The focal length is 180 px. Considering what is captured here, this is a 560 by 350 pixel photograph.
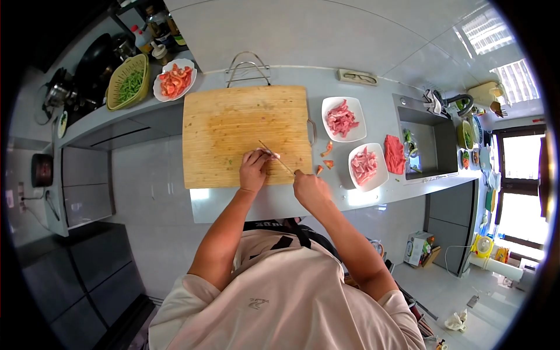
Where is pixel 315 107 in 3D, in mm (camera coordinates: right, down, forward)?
(138, -265, 638)

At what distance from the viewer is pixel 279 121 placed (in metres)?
0.601

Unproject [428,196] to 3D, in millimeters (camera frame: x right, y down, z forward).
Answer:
(1697, 228, 1496)

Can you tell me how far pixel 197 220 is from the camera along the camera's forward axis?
0.603 metres

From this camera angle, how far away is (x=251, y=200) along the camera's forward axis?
52.5 cm

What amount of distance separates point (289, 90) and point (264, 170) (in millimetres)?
309

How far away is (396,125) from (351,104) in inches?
10.84

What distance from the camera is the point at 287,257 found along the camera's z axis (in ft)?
1.217

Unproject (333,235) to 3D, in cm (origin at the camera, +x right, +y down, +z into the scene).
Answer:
(13.1, 14.2, 40.3)

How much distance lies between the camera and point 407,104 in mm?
673

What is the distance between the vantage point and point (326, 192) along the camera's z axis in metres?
0.454

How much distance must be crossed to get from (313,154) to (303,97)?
214mm

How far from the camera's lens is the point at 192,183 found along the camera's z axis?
585 millimetres

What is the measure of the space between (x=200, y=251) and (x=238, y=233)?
116 millimetres

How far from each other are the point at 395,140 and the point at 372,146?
167 mm

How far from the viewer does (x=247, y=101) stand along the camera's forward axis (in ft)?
1.927

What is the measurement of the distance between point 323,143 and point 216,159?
38.2 cm

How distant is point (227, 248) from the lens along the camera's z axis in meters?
0.361

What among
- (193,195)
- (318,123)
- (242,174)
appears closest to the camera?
(242,174)

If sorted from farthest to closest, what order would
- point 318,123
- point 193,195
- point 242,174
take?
1. point 193,195
2. point 318,123
3. point 242,174

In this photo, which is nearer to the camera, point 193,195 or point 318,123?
point 318,123
